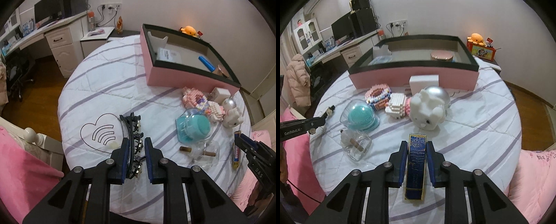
Distance from the blue box seen at <416, 163> to the worktop seen at <478, 124>? (in inches) -> 4.5 inches.
Distance from the pink tray seen at <395, 75> to the bunny seen at <428, 110>? (in inches) -> 4.6 inches.
Distance from the spot at <372, 38> to the spot at <385, 145>? (in inches) -> 53.6 inches.
Distance from the spot at <349, 133> to the spot at <501, 124>? (in inches) -> 10.2 inches.
Distance from the spot at <468, 38> to the spot at <494, 63>? (in inches) -> 16.2 inches.
From where this photo was taken, how far away is the bunny seen at <428, 110>? (in inches) -> 5.0 inches.
Depth reading at the spot at <372, 38>? (in inches) -> 36.8 inches.
